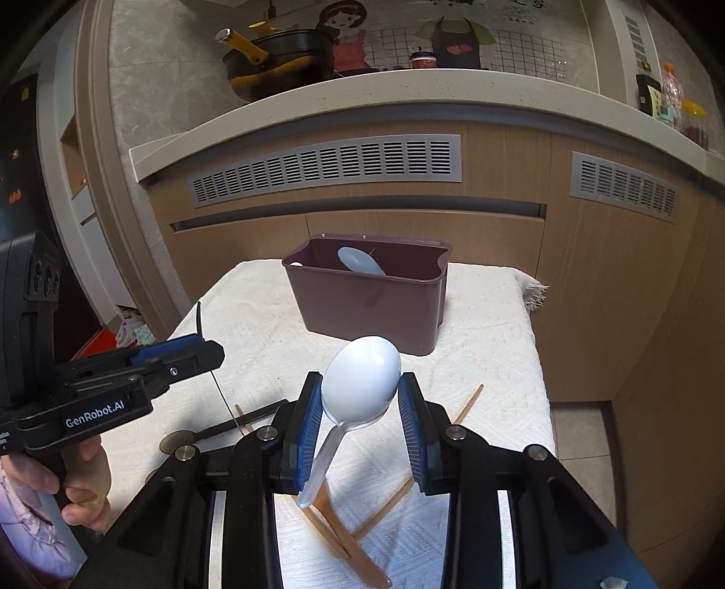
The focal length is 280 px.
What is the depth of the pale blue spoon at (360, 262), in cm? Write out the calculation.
Actual size: about 5.4 cm
Opposite edges: (337, 253), (383, 271)
Size in the image = sqrt((383 - 337)^2 + (271 - 253)^2) = 49 px
Distance from the camera = focal length * actual size / size in the image = 280 * 5.4 / 49 = 30.9 cm
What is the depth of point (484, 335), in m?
0.324
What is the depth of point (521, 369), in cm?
27.2
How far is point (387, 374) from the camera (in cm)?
12.1
